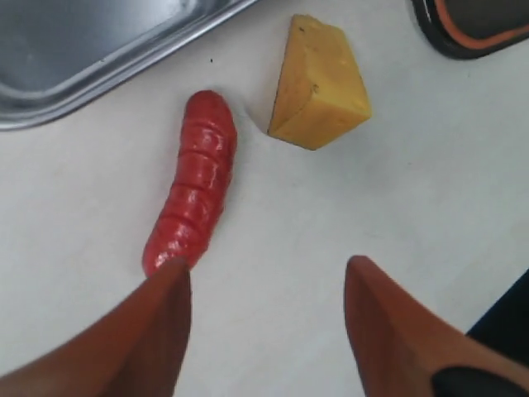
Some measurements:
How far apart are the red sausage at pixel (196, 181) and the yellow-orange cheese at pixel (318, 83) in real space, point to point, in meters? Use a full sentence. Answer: A string stretched from the red sausage at pixel (196, 181) to the yellow-orange cheese at pixel (318, 83) would measure 0.073 meters.
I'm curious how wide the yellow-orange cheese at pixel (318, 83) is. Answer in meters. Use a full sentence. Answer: From the image, the width of the yellow-orange cheese at pixel (318, 83) is estimated at 0.049 meters.
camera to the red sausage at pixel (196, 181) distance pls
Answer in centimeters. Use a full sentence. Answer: The estimated depth of the red sausage at pixel (196, 181) from the camera is 18.5 centimeters.
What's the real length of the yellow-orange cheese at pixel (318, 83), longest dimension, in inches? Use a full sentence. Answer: Measured end to end, the yellow-orange cheese at pixel (318, 83) is approximately 2.8 inches.
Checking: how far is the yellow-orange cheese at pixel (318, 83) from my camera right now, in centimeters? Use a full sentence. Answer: The depth of the yellow-orange cheese at pixel (318, 83) is 19.0 centimeters.
